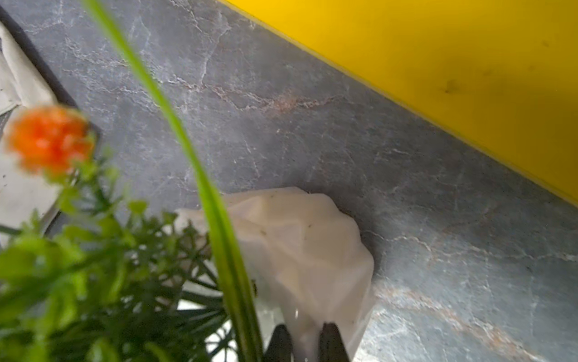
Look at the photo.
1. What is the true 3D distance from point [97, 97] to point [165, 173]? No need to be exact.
8 cm
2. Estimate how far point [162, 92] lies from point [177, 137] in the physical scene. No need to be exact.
3 cm
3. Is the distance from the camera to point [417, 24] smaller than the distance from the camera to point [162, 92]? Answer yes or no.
yes
